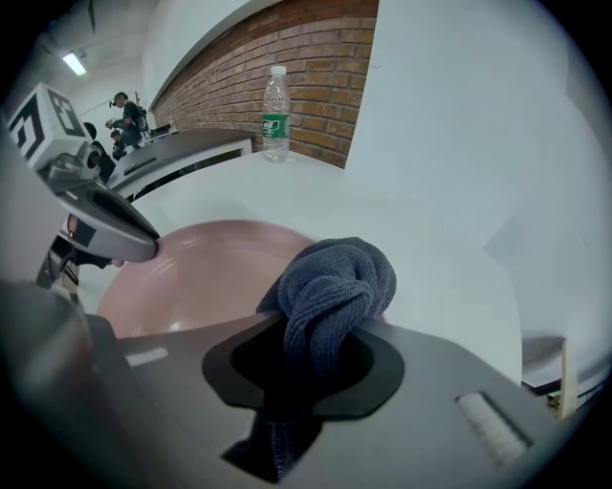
Prompt: Estimate, in the real 3D scene, the distance from the plate @ (201, 271) to the cloth @ (335, 287). Measure in cm. Answer in JSON.
Response: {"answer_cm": 13.4}

Prompt: How far does the cloth @ (335, 287) lie from the point of view of this shot? Measure in cm. Answer in JSON.
Response: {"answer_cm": 7.4}

Prompt: How far is point (268, 204) from me, looking through this camera? Measure in cm. Answer in JSON.
Response: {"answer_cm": 22.4}

Prompt: how far away is the plate @ (201, 271) from the camera in this shot
Measure in cm. Answer in JSON.
Response: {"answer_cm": 12.7}

